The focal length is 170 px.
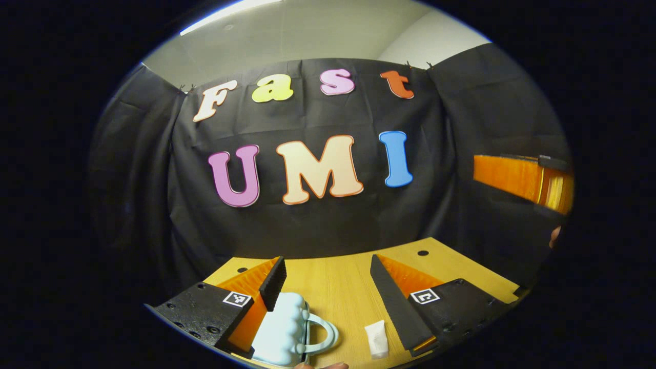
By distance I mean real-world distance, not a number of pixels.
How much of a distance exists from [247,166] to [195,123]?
0.52m

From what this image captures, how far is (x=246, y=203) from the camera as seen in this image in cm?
68.0

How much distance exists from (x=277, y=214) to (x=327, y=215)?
0.22 metres

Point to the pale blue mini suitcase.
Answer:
(284, 330)

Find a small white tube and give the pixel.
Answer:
(376,339)

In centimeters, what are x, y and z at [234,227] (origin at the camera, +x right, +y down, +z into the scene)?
(-44.8, 22.4, 68.3)

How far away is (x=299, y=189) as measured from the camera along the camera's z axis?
2.219 feet

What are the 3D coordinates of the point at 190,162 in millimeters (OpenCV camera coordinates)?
(-749, -151, 660)

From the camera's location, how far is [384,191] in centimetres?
68.5

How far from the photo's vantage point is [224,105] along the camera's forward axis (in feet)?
2.18

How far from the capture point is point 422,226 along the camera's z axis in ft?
2.33

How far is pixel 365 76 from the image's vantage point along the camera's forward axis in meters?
0.70

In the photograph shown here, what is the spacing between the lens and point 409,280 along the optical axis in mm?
88

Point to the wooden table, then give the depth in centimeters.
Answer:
(338, 287), 41.7 centimeters

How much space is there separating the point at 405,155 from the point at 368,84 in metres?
0.47

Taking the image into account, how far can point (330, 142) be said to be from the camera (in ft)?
2.20

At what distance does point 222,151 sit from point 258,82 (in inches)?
18.94
